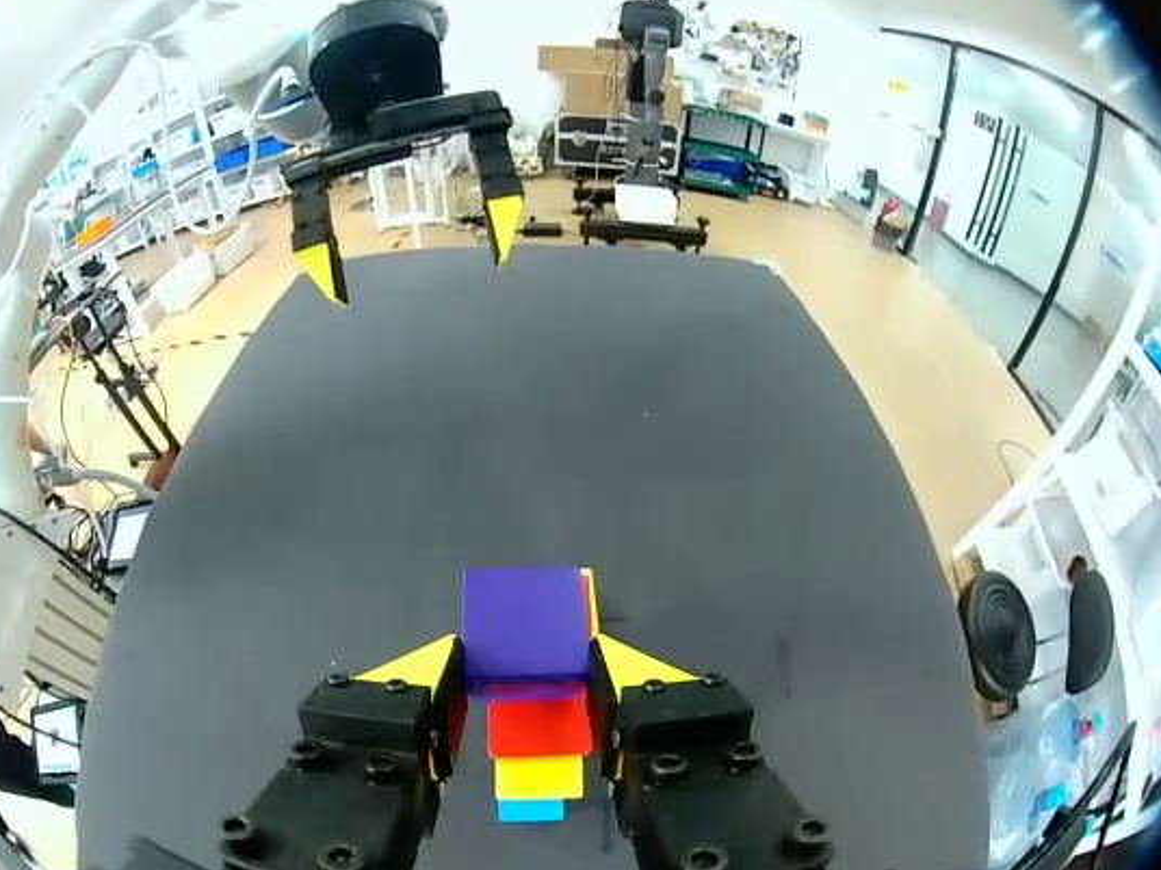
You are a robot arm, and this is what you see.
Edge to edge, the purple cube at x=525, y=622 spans twenty-nine millimetres.
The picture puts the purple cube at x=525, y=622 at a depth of one hundred two millimetres.
